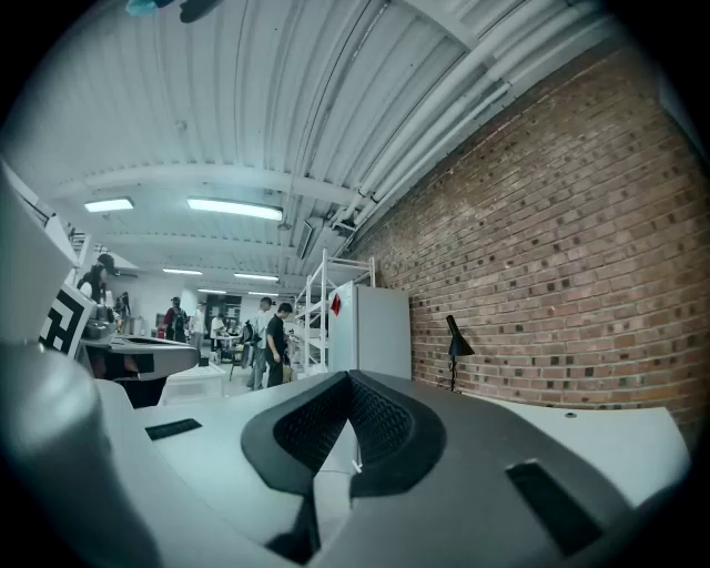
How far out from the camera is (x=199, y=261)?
11.844ft

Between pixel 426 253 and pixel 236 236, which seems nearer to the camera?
pixel 426 253

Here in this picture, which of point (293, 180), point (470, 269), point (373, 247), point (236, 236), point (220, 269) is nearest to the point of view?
point (470, 269)

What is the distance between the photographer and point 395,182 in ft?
4.663

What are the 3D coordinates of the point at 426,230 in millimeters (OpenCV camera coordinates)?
(641, -491, 1322)

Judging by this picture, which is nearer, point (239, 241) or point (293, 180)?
point (293, 180)

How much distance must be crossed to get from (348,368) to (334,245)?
7.052 feet

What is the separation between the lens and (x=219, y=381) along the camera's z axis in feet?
3.436

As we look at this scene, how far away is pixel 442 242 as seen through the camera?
3.850 ft

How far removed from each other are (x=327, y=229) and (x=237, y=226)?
5.662ft

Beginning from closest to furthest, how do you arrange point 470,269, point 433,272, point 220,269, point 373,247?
point 470,269 → point 433,272 → point 373,247 → point 220,269

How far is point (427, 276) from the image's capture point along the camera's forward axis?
1.291 meters

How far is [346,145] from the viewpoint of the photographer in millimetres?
1399

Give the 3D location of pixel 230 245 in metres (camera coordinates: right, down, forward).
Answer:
(-2.492, -0.860, 2.953)

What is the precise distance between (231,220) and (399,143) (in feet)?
9.014

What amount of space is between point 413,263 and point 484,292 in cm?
68.7

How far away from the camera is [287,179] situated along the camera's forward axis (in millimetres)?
1634

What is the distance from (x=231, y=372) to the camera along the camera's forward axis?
2.994 metres

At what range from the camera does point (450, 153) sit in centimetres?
105.6

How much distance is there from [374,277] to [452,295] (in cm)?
94.9

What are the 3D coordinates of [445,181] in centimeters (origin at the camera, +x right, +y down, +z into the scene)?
(76.8, -87.0, 113.2)

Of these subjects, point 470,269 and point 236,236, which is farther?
point 236,236

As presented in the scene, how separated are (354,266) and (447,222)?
1052mm
